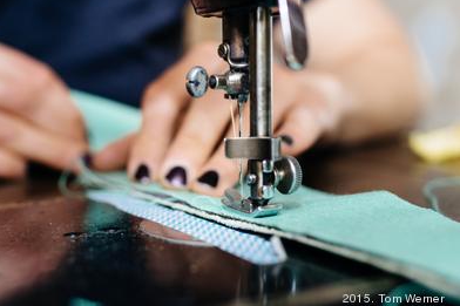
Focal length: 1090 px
The estimated distance from the presser foot @ (249, 204) to the spot at pixel (237, 197) is one centimetre.
The scene depth at the sewing machine screw @ (288, 175) is thirty-three centimetres.
From the lens, the presser foot @ (249, 204) is about thirty-four centimetres away.
In camera coordinates, the spot at pixel (229, 34) has a depth of thirty-four centimetres.
Along the camera's viewing axis, the spot at pixel (195, 85) is thirty-three centimetres out.
